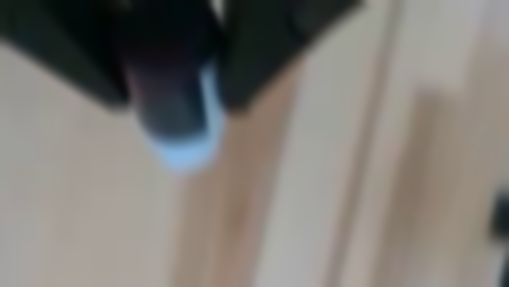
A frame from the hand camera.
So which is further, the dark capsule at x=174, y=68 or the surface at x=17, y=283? the surface at x=17, y=283
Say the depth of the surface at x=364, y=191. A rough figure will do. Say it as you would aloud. two hundred sixty-five millimetres
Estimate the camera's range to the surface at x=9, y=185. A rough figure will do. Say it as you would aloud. two hundred eight millimetres
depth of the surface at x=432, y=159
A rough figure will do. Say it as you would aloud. two hundred seventy-eight millimetres
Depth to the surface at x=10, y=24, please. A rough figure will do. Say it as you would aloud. seventy millimetres
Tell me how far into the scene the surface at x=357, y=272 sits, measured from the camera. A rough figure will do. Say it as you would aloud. two hundred sixty-seven millimetres
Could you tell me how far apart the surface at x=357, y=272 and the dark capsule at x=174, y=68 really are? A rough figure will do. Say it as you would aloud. two hundred eight millimetres
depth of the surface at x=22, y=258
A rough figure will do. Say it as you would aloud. two hundred eleven millimetres
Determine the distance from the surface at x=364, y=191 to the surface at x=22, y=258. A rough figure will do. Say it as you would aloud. one hundred fifty-seven millimetres
